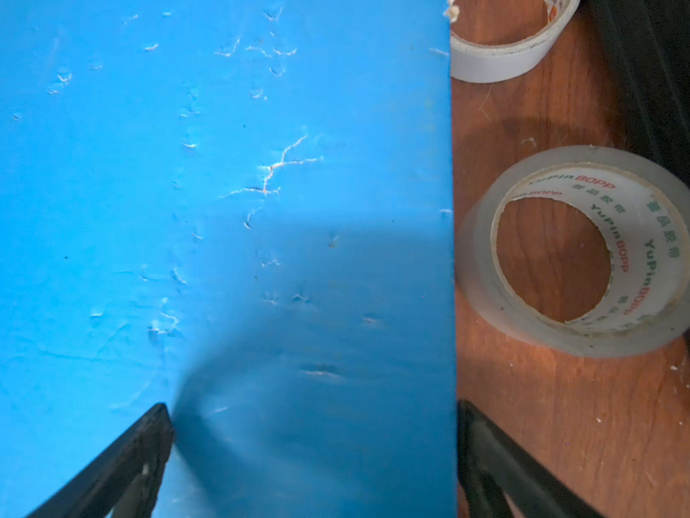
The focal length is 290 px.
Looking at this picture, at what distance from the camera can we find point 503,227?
202 mm

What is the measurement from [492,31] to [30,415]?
327 millimetres

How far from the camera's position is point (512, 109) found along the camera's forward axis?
0.211m

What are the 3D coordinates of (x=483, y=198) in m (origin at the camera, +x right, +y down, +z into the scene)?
(0.074, -0.030, 0.165)

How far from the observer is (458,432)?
92 mm

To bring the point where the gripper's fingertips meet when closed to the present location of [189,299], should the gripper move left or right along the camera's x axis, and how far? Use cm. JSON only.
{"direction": "left", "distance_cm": 4.6}

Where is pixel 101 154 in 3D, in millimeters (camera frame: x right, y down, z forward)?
(-98, -39, 107)

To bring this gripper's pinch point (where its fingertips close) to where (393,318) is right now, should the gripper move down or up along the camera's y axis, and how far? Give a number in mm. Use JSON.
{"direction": "up", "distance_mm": 31}

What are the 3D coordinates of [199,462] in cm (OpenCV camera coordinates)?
(-4.7, 6.2, 9.0)

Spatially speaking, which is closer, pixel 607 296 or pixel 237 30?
pixel 237 30

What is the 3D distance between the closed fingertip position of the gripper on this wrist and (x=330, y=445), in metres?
0.008

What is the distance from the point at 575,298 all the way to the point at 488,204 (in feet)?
0.278

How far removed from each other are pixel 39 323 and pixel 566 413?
265mm

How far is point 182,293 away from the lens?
0.319ft

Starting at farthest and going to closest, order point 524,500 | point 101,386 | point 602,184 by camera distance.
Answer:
point 602,184 → point 101,386 → point 524,500

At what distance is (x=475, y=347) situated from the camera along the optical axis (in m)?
0.193

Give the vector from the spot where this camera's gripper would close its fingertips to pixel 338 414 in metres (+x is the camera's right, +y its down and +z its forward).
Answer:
(0.007, -0.002, 0.001)

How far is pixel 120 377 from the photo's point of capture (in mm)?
94

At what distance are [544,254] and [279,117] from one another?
18.0 cm

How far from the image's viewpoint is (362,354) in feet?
0.323

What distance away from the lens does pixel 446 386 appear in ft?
0.317

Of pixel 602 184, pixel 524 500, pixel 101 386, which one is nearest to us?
pixel 524 500

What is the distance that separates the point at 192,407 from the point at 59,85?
13.8 cm

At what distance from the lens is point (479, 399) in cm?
18.9

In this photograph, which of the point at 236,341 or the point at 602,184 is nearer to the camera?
the point at 236,341

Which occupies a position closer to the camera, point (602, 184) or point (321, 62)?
point (321, 62)

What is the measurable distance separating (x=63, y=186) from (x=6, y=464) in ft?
0.322
